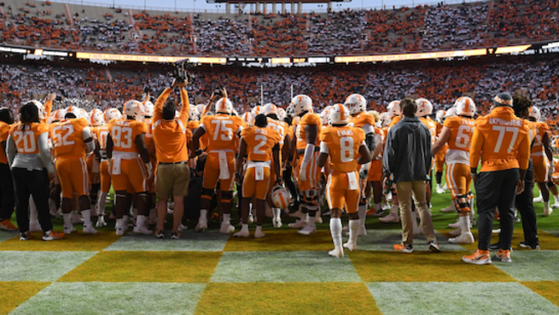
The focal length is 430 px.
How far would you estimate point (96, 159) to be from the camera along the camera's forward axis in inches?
356

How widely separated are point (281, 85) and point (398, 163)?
37725 millimetres

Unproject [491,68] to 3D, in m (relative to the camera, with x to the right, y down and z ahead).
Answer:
(19.97, -8.37, 39.97)

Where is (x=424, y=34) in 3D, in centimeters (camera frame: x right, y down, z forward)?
(1468, -1242, 4298)

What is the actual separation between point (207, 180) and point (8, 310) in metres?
4.12

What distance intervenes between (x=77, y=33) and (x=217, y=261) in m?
44.6

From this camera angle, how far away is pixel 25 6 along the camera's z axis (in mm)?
45438

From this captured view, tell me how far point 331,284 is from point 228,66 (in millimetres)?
40786

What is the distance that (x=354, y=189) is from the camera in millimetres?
6084

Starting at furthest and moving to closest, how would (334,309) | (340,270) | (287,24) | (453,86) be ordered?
(287,24)
(453,86)
(340,270)
(334,309)

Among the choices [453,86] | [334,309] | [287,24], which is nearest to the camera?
[334,309]

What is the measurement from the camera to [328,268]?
5.46 metres

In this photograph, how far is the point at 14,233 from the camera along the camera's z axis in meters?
7.65

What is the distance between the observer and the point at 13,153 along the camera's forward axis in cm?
703

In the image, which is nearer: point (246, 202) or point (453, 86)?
point (246, 202)

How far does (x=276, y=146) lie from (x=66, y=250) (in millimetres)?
3788

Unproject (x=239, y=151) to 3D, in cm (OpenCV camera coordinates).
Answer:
(-70, -10, 748)

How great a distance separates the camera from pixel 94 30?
147 feet

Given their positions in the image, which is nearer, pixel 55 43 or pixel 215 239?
pixel 215 239

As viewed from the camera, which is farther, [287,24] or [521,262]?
[287,24]

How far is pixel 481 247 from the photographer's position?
5624 millimetres

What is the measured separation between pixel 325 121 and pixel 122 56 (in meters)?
36.5

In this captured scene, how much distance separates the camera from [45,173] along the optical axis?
7072mm
